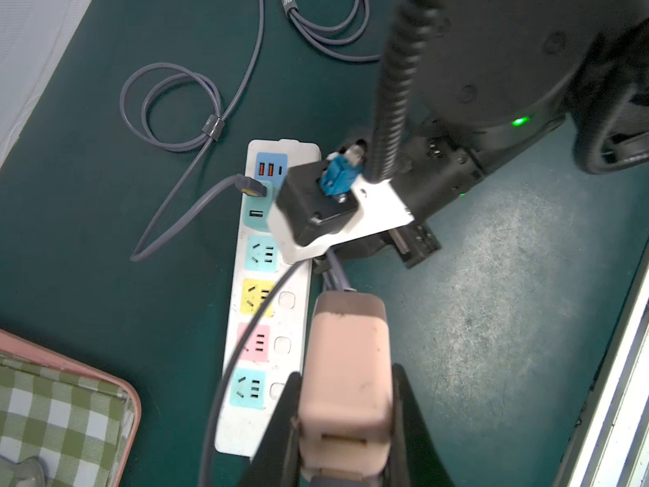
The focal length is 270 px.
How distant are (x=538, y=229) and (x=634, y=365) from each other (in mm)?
154

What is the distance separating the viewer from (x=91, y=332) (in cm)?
32.5

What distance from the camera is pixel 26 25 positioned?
32.9 centimetres

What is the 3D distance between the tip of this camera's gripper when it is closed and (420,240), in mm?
128

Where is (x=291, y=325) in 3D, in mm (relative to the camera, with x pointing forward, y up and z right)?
(275, -76, -33)

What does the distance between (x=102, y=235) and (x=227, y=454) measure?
27.8 cm

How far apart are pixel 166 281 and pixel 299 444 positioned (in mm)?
304

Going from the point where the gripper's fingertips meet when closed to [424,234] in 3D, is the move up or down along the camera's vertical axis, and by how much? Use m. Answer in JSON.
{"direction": "up", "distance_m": 0.054}

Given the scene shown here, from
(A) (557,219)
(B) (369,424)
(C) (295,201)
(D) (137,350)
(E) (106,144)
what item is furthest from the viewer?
(E) (106,144)

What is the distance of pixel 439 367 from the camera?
28.9cm

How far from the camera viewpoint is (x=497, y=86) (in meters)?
0.11

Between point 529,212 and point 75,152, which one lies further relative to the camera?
point 75,152

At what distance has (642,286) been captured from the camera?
277 millimetres

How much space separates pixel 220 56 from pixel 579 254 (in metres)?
0.46

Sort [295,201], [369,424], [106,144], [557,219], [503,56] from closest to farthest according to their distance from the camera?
[369,424] → [503,56] → [295,201] → [557,219] → [106,144]

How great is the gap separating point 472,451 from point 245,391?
23.7cm

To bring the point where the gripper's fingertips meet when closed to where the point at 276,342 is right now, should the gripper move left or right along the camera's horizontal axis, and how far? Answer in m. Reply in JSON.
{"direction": "left", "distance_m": 0.049}

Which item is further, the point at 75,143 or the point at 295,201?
the point at 75,143

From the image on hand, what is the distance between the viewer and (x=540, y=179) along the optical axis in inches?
11.53

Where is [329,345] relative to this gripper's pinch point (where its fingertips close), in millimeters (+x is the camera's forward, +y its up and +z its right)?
(-14, 19, 0)

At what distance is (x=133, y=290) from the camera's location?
0.32 metres

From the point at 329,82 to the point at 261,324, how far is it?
268 mm

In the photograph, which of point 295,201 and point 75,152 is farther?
point 75,152

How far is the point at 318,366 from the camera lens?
79mm

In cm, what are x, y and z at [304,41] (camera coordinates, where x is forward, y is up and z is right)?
(32.7, 23.1, -2.4)

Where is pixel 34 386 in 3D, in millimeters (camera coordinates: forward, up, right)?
(315, -150, -325)

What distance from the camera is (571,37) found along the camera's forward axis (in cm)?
9.5
